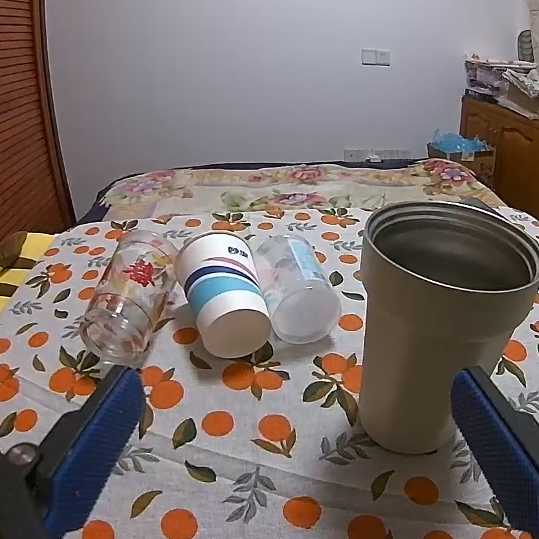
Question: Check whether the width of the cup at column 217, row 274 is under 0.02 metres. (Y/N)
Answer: N

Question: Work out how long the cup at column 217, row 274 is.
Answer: 0.102 metres

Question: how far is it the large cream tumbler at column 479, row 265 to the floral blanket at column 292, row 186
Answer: 1.188 metres

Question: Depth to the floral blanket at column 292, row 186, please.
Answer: 1.360 metres

